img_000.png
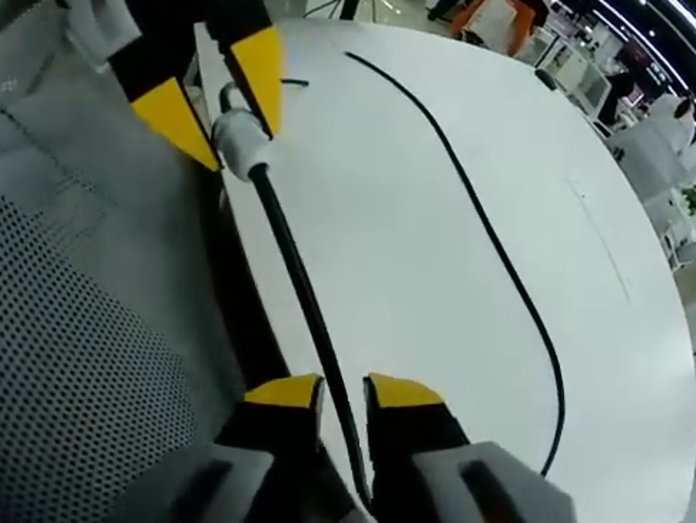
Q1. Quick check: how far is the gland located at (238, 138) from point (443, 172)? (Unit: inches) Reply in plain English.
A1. They're about 11.3 inches apart.

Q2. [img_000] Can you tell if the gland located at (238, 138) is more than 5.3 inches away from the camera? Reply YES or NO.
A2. NO.

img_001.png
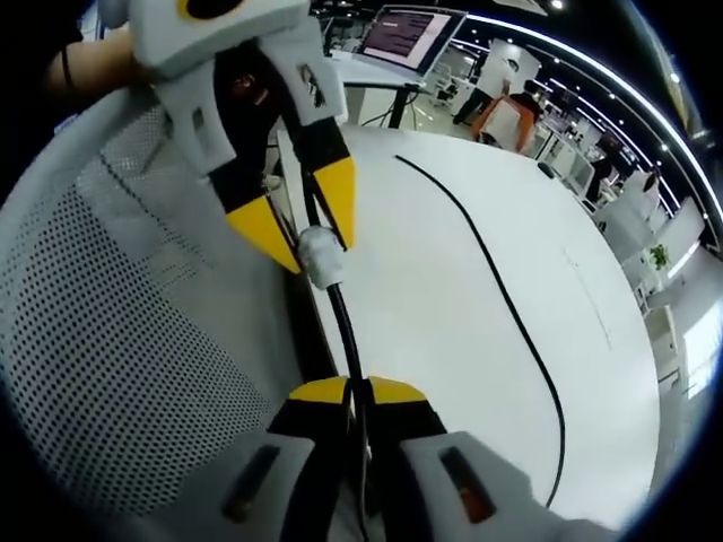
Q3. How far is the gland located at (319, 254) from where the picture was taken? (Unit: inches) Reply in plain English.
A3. It's 4.4 inches away.

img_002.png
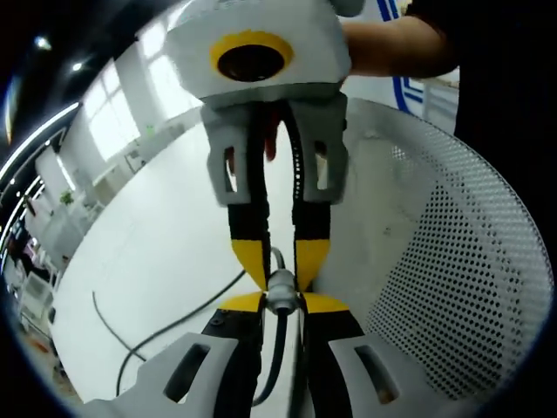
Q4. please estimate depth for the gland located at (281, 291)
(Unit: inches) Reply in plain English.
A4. About 4.4 inches.

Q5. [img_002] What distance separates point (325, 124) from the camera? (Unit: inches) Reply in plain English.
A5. Point (325, 124) sits about 3.4 inches away.

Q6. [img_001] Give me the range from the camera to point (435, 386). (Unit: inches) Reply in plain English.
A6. It's roughly 8.5 inches from the lens.

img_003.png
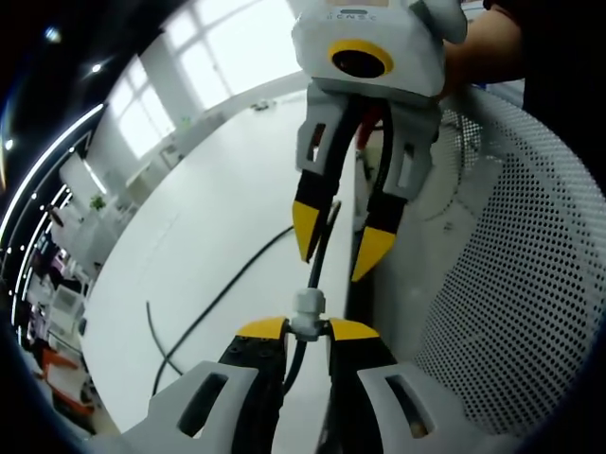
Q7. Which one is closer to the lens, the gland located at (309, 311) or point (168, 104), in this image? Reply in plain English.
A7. The gland located at (309, 311), by the look of it.

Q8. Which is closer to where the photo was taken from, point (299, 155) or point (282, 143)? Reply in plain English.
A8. Point (299, 155) is closer to the camera.

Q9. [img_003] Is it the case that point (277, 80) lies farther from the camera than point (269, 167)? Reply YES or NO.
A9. YES.

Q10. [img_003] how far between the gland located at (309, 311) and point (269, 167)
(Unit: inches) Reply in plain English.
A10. Close to 20.4 inches.

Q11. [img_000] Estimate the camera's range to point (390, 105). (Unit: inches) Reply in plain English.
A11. 14.3 inches, roughly.

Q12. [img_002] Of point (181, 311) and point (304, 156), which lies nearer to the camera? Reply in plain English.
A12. Closer: point (304, 156)

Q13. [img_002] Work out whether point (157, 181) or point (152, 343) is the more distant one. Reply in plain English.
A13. Point (157, 181) is more distant.

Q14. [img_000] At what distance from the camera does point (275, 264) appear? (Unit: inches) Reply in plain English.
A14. 9.1 inches or so.

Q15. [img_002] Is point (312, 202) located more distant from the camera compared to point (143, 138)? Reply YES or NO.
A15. NO.

